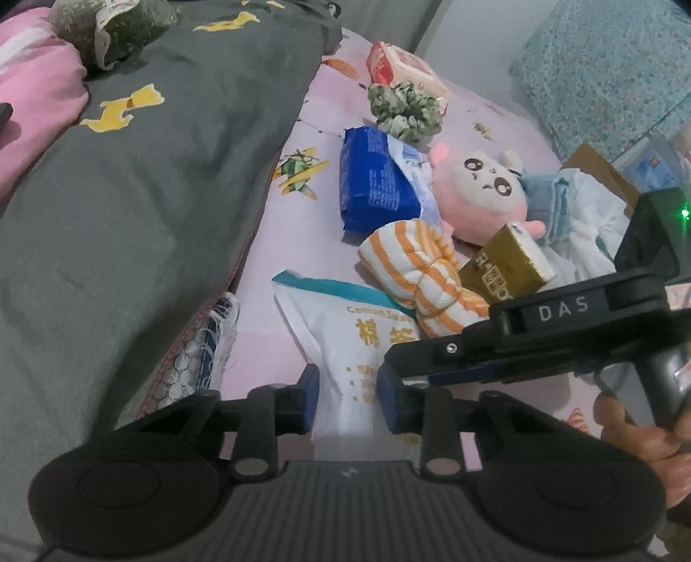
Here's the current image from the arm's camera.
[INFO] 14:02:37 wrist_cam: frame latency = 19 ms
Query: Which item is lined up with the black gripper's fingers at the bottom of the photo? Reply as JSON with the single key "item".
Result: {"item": "white packet with gold writing"}
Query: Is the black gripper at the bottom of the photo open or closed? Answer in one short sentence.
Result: The gripper is open, with a gap between its fingers.
Query: Report the point-to-point distance between point 288,265 and the grey blanket at 148,172. (in cm) Leave out the unit.
Result: 11.0
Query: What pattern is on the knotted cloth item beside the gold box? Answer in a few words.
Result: Orange and white stripes
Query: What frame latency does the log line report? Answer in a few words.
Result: 19 ms
Query: Could you estimate how far the grey blanket at 148,172 is from the camera, in cm? Leave out the unit.
Result: 15.6
